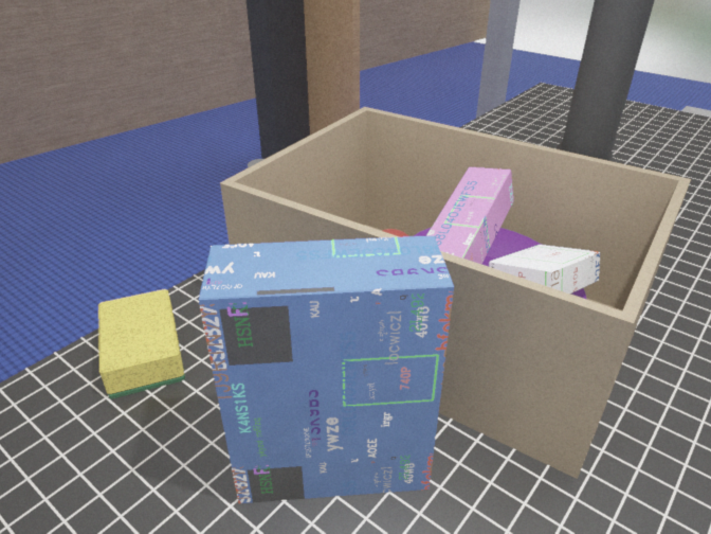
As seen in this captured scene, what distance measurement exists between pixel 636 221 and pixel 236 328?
17.78 inches

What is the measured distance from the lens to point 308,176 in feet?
2.164

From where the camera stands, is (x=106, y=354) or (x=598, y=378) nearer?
(x=598, y=378)

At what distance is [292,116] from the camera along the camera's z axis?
2.666 m

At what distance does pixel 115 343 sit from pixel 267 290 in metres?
0.286

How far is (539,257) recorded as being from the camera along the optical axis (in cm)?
55.9

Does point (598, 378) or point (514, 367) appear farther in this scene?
point (514, 367)

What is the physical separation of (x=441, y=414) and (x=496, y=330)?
127 millimetres

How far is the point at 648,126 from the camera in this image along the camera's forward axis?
3.735 ft

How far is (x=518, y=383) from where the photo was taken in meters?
0.464

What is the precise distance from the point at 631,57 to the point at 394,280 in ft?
1.352

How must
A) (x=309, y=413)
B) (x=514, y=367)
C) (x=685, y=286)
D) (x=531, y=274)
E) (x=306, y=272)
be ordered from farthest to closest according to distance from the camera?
(x=685, y=286), (x=531, y=274), (x=514, y=367), (x=309, y=413), (x=306, y=272)

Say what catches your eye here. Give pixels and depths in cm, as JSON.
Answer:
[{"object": "box", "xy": [552, 267], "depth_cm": 52.1}, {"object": "sponge", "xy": [139, 343], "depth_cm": 55.9}]

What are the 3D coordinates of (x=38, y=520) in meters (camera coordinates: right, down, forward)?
(-0.249, 0.199, 0.448)

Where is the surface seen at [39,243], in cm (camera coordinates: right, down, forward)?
(-132.1, -9.9, 238.5)

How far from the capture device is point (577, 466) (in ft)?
1.550

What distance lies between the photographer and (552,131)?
111.5 centimetres

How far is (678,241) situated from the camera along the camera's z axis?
0.787m
